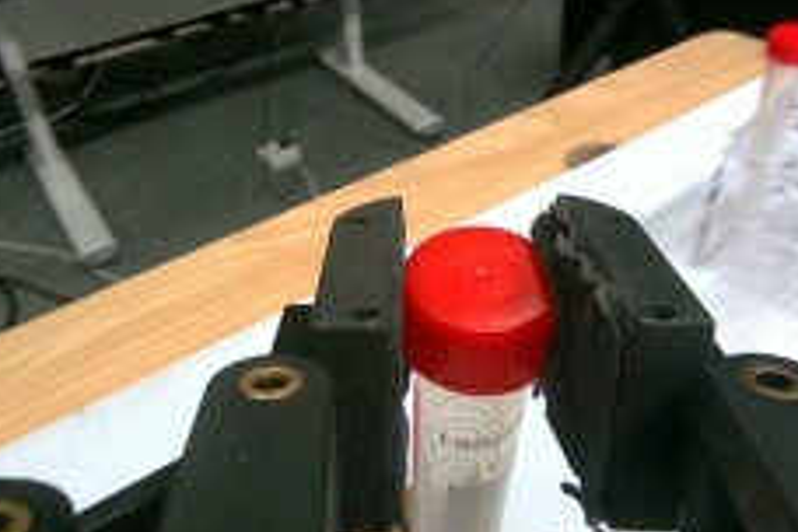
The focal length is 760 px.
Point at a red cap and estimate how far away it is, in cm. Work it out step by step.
Position in the image: (481, 316)
Endpoints: (479, 229), (479, 393)
Apparent span = 393 - 229 = 164 px
Actual span ≈ 1.9 cm
Depth = focal length × actual span / apparent span = 760 × 1.9 / 164 = 8.8 cm
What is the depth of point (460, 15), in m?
2.208
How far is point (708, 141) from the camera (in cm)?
49.0
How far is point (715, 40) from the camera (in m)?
0.656
